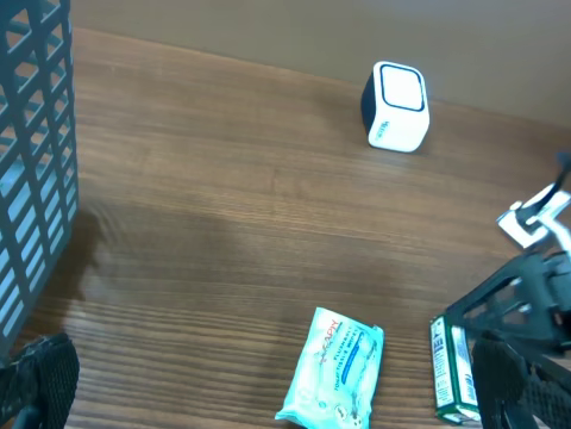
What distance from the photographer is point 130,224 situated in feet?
1.342

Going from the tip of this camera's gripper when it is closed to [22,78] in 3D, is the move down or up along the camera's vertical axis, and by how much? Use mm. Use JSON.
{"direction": "up", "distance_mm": 111}

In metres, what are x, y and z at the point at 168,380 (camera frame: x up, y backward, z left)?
(-0.138, -0.317, 0.098)

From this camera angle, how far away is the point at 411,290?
442mm

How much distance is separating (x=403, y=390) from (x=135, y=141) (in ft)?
1.386

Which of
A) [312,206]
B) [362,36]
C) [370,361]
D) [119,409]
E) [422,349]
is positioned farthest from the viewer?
[362,36]

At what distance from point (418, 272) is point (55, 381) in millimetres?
434

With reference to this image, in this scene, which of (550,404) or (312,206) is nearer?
(550,404)

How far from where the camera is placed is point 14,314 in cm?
27.8

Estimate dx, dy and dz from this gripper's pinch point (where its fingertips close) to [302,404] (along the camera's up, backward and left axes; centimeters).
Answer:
(-11.4, -20.4, -1.6)

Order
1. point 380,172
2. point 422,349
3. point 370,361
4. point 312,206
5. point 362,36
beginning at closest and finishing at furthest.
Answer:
point 370,361 < point 422,349 < point 312,206 < point 380,172 < point 362,36

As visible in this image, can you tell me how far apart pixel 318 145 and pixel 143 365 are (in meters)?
0.384

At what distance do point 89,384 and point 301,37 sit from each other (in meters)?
0.605

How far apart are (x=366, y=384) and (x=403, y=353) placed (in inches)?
2.89

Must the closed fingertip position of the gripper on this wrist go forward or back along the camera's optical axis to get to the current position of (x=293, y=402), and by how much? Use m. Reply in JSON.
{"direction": "forward", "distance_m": 0.204}

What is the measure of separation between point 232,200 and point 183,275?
11.9 centimetres

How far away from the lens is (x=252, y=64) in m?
0.691

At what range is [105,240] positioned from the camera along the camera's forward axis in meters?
0.390

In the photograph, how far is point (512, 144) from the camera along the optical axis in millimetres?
723

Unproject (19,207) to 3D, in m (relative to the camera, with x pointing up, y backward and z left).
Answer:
(0.005, -0.255, 0.180)

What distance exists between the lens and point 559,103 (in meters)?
0.782

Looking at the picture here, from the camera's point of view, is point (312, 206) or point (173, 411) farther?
point (312, 206)

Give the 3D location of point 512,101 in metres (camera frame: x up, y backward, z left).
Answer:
(0.226, -0.777, -0.454)

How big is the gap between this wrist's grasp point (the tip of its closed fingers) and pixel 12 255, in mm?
236

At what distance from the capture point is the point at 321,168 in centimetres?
54.7

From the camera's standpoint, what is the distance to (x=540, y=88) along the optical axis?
29.83 inches

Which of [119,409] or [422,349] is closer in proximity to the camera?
[119,409]
